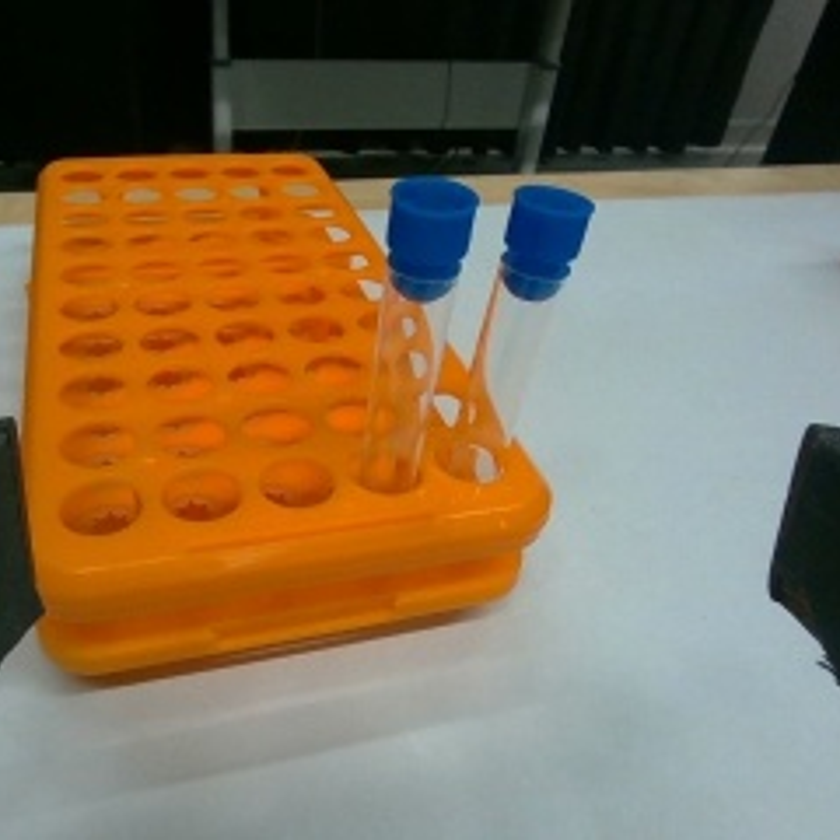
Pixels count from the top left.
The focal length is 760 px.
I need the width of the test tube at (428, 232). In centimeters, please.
1.4 centimeters
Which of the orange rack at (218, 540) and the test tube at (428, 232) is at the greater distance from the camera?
the orange rack
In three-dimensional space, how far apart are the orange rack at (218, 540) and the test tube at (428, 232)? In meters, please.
0.079 meters
